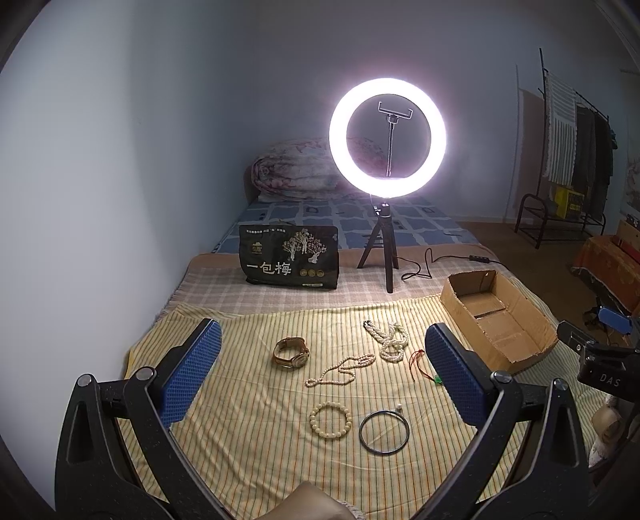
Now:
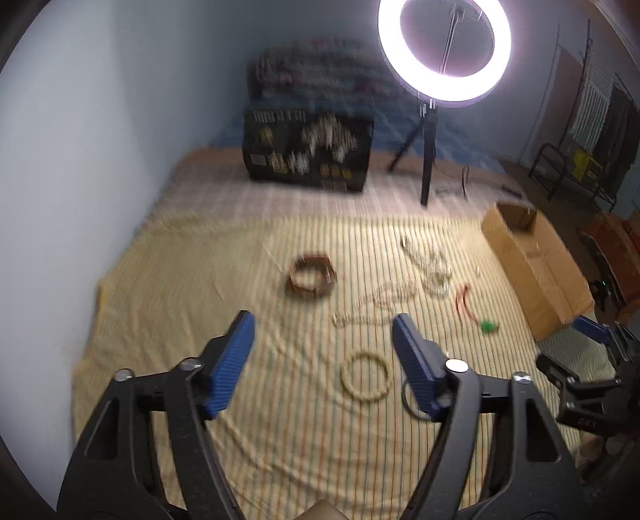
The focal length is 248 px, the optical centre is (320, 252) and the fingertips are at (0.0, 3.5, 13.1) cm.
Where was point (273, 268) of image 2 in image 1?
[263, 348]
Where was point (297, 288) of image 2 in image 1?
[279, 360]
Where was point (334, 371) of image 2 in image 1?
[305, 418]
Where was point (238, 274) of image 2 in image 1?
[236, 351]
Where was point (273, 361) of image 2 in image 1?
[260, 411]
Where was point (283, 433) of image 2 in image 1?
[265, 460]
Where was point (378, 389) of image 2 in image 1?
[339, 430]
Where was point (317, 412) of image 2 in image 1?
[291, 446]
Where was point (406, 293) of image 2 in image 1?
[365, 360]
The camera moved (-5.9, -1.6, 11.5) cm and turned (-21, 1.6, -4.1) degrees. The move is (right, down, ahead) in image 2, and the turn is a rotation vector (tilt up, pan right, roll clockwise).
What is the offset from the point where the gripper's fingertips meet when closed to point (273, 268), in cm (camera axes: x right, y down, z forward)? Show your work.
Same point in image 1: (263, 348)
Lens distortion: too large to triangulate
Depth by eye ≈ 33.2 cm
Right of the camera = (x − centre x) × depth / focal length = (273 − 320) × 33.2 / 248 = -6.3 cm
Down from the camera = (y − centre y) × depth / focal length = (268 − 252) × 33.2 / 248 = 2.1 cm
From the fingertips = (right, down, depth) − fingertips = (-6.3, 2.1, 33.2) − (0.0, 3.5, 13.1) = (-6.3, -1.4, 20.1) cm
Would the fingertips close on that exact spot? no
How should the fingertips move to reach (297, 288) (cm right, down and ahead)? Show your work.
Same point in image 1: (279, 360)
Lens distortion: too large to triangulate
Depth by eye ≈ 30.3 cm
Right of the camera = (x − centre x) × depth / focal length = (297 − 320) × 30.3 / 248 = -2.8 cm
Down from the camera = (y − centre y) × depth / focal length = (288 − 252) × 30.3 / 248 = 4.4 cm
From the fingertips = (right, down, depth) − fingertips = (-2.8, 4.4, 30.3) − (0.0, 3.5, 13.1) = (-2.8, 0.9, 17.2) cm
Would the fingertips close on that exact spot? no
